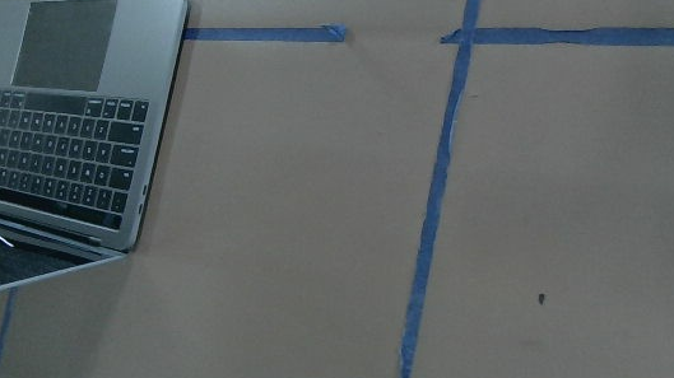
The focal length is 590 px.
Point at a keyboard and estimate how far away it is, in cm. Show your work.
Location: (68, 145)
Endpoints: (58, 215), (74, 96)
Span in pixels = sqrt((74 - 58)^2 + (215 - 96)^2) = 120 px
Real span: about 10.5 cm
Distance = focal length * real span / span in pixels = 590 * 10.5 / 120 = 51.6 cm
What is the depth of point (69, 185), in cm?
49.9
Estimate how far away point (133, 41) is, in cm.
49.4
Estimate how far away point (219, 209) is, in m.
0.427
